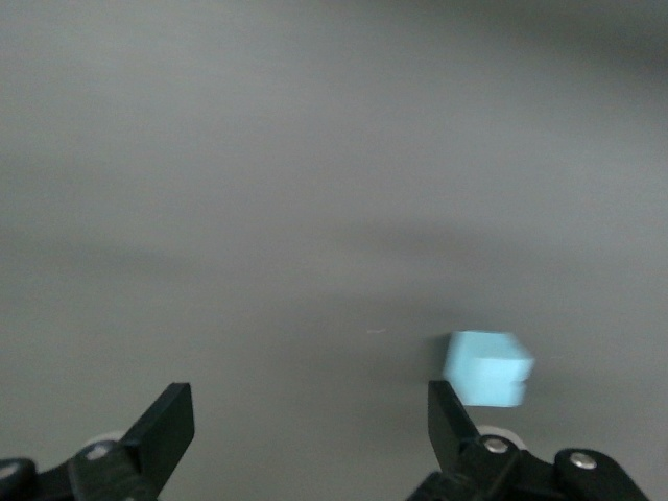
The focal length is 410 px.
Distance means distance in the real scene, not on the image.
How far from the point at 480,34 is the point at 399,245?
22.3 cm

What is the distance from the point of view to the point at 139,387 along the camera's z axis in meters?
0.495

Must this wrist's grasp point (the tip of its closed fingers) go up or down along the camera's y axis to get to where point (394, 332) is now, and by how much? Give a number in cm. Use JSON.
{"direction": "down", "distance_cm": 3.0}

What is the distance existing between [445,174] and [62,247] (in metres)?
0.423

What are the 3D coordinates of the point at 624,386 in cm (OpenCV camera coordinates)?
(37.2, 17.1, 51.9)

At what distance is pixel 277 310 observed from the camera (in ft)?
1.541

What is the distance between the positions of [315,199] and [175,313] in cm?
21.0

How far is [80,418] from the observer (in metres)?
0.506

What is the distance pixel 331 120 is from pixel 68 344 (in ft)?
1.314

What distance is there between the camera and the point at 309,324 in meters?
0.476

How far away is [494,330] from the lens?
1.600 feet

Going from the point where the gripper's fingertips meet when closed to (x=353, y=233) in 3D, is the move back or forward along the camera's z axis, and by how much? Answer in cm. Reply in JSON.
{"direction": "forward", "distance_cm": 28.0}

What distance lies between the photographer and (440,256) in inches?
17.96

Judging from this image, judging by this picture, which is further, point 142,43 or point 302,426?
point 302,426

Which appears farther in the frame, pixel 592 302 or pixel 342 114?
pixel 592 302

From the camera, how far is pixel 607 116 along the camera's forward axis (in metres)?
0.415

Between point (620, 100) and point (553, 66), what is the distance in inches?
3.23

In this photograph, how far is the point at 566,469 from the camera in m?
0.095

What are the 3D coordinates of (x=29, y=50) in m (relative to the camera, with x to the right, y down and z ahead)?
(-0.290, -0.193, 0.379)

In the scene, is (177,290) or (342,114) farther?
(177,290)

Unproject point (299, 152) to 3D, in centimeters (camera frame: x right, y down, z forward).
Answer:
(-3.9, -10.5, 41.6)

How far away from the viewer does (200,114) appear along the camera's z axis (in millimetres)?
402

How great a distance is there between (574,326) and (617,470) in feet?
1.493

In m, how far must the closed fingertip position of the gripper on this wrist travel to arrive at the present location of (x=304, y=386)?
0.354

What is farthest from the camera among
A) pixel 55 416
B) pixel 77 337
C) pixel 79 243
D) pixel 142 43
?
pixel 55 416

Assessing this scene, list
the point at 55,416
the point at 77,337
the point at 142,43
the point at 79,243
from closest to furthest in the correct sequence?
the point at 142,43 → the point at 79,243 → the point at 77,337 → the point at 55,416

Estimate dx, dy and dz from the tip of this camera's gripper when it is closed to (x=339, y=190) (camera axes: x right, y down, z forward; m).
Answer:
(0.013, -0.131, 0.265)
